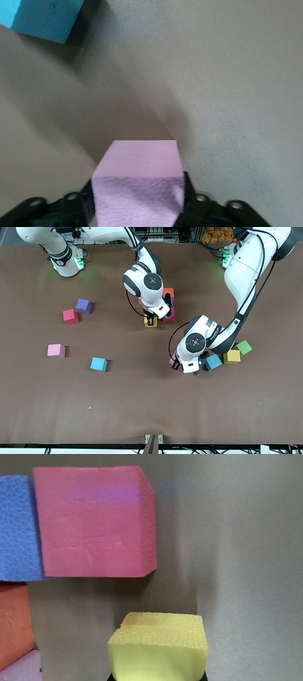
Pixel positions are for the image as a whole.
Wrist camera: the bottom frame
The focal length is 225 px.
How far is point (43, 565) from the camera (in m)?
0.13
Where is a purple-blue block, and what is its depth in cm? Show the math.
Position in the image: (11, 528)
Edge pixels: (13, 475), (16, 582)
Size in the image = √((16 − 13)² + (582 − 475)²) = 107 px
Real size ≈ 5.9 cm
Distance from the camera = focal length × real size ÷ size in the image = 225 × 5.9 ÷ 107 = 12.4 cm
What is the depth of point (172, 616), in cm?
17.4
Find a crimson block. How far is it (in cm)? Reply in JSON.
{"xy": [95, 523], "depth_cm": 12.4}
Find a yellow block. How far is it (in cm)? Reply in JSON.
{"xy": [158, 638], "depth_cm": 13.4}
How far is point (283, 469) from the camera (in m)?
0.17
